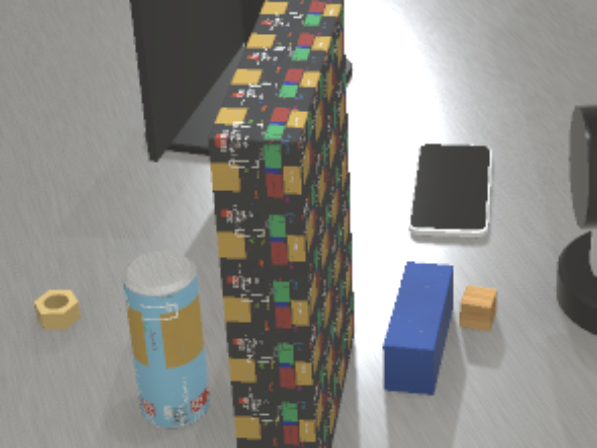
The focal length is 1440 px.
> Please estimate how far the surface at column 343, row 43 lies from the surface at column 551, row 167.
16.7 in.
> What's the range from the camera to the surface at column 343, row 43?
40.9 in.
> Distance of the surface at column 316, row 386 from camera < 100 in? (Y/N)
Y.
